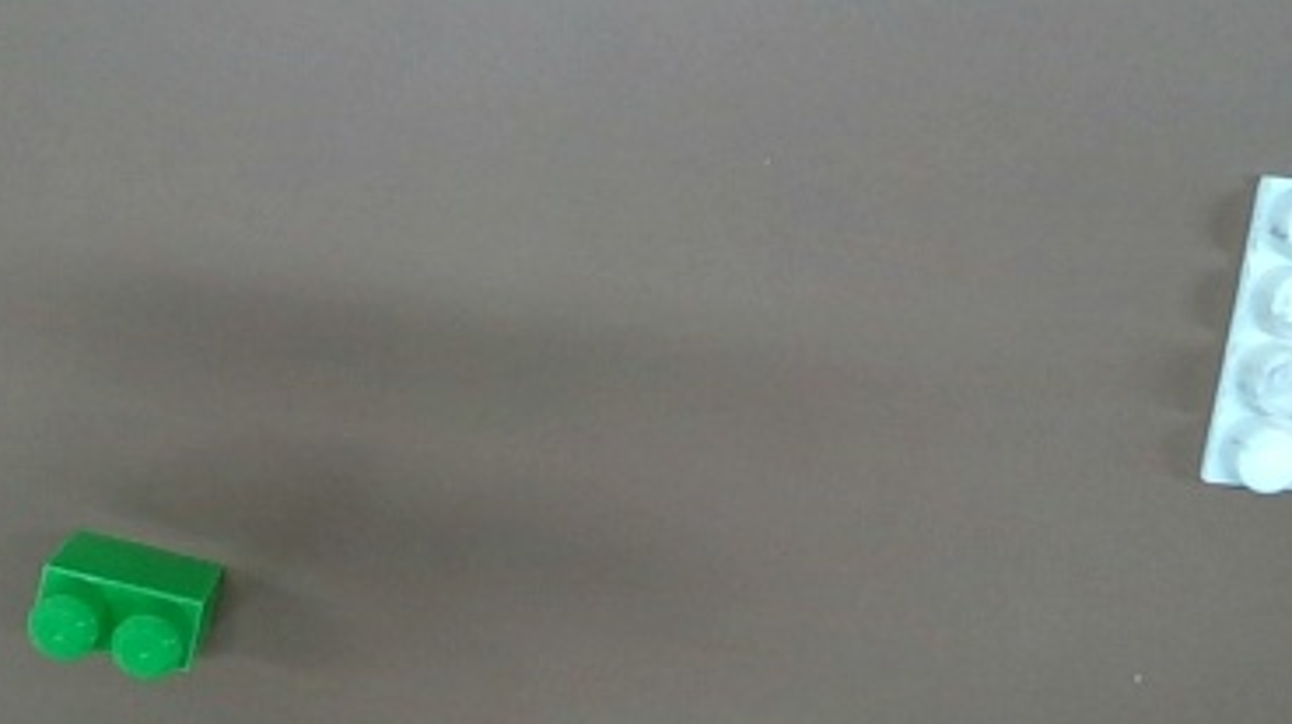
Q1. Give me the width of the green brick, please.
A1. Maybe 4.6 centimeters.

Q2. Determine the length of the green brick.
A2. Roughly 6.4 centimeters at its longest.

